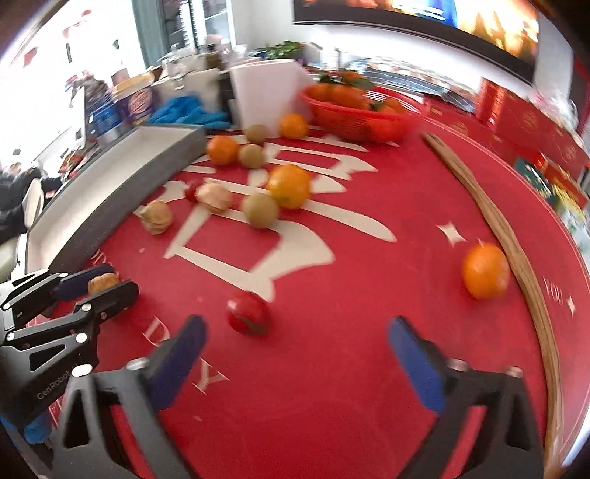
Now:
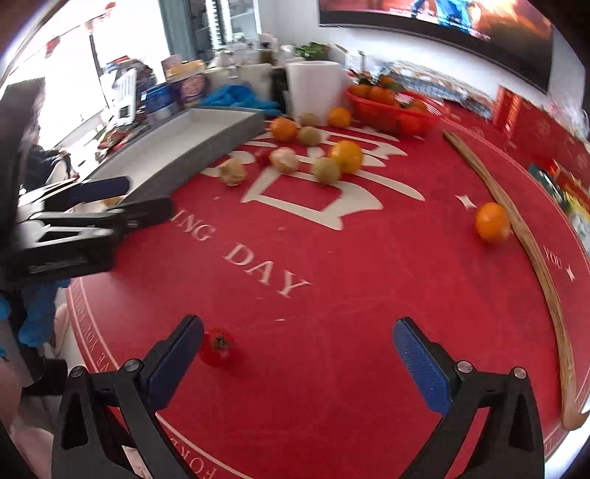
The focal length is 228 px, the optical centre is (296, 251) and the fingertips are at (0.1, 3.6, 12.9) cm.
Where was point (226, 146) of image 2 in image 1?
[161, 175]
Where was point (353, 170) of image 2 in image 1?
[298, 203]
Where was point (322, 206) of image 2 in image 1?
[251, 263]
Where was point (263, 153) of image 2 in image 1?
[191, 188]
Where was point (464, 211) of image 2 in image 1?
[447, 249]
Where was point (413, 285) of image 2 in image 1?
[364, 377]
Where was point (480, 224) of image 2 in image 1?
[469, 277]
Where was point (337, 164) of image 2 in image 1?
[273, 200]
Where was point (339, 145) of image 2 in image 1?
[282, 171]
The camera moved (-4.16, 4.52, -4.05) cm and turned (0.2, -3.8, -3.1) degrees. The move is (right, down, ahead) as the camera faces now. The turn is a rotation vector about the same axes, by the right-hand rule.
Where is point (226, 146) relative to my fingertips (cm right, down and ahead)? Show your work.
Same point in image 1: (161, 175)
Lens distortion: too large to triangulate
Depth by eye ≈ 25.8 cm
Right of the camera ≈ -9.0 cm
Down from the camera ≈ -13.4 cm
Offset = (right, down, depth) − fingertips = (-9.0, -13.4, 25.8) − (0.1, 3.6, 12.9) = (-9.1, -17.0, 12.9) cm
If I closed now, would that point be between the fingertips? no
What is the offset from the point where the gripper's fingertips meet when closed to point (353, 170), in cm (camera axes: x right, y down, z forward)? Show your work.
Same point in image 1: (298, 203)
Lens distortion: too large to triangulate
Depth by eye ≈ 20.4 cm
Right of the camera ≈ 5.4 cm
Down from the camera ≈ -7.8 cm
Offset = (right, down, depth) − fingertips = (5.4, -7.8, 20.4) − (0.1, 3.6, 12.9) = (5.3, -11.4, 7.5) cm
If I closed now, would that point be between the fingertips? no
